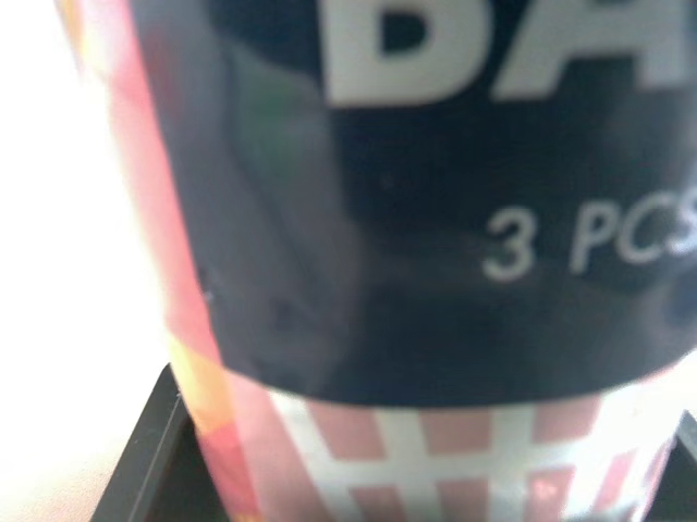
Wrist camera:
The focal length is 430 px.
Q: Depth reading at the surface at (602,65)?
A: 4.7 cm
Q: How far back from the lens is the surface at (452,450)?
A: 6.8 cm
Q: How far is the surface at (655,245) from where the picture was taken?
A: 5.7 cm
